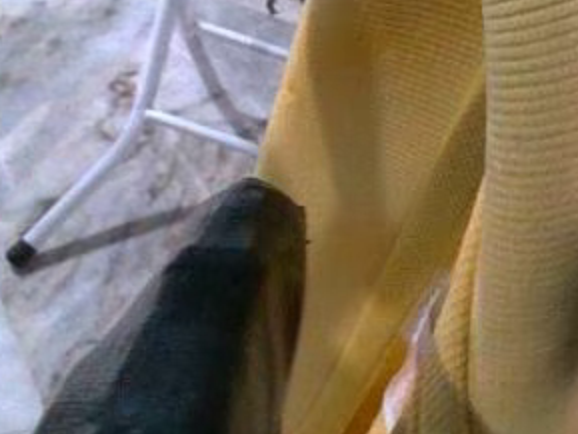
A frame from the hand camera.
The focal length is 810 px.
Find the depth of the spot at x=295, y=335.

That's 9.9 cm.

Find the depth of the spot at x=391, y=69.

That's 10.1 cm.

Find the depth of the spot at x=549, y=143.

That's 7.5 cm.

